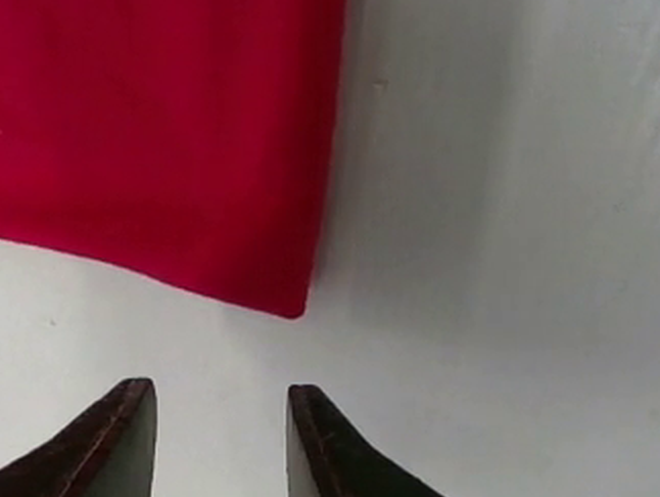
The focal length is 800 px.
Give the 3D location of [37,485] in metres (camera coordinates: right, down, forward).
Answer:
(-0.034, 0.027, 0.088)

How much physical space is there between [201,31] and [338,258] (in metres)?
0.051

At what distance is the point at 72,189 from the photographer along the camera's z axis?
162 millimetres

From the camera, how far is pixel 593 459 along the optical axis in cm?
16.8

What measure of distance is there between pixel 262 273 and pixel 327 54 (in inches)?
1.83

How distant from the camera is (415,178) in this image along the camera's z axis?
0.148 m

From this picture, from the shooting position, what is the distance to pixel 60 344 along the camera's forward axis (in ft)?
0.634

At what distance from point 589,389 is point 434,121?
0.062 m

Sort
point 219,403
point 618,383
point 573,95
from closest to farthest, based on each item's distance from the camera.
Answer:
point 573,95 → point 618,383 → point 219,403

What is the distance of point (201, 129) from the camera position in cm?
14.9

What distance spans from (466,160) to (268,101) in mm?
36

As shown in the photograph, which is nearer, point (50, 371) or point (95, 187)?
point (95, 187)

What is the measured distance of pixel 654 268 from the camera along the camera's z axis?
0.145m

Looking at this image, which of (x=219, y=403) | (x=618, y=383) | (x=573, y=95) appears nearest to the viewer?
(x=573, y=95)

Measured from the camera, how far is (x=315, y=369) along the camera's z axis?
17.6 centimetres

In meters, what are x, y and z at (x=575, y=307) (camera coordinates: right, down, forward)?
(0.045, 0.011, 0.153)

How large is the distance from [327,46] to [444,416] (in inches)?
3.24

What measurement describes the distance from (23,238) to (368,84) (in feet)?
0.276

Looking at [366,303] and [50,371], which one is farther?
[50,371]

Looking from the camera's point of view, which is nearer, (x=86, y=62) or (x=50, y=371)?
(x=86, y=62)

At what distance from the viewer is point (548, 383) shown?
0.162 m

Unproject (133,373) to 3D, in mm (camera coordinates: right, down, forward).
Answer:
(-48, 31, 191)

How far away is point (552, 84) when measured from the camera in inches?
5.29
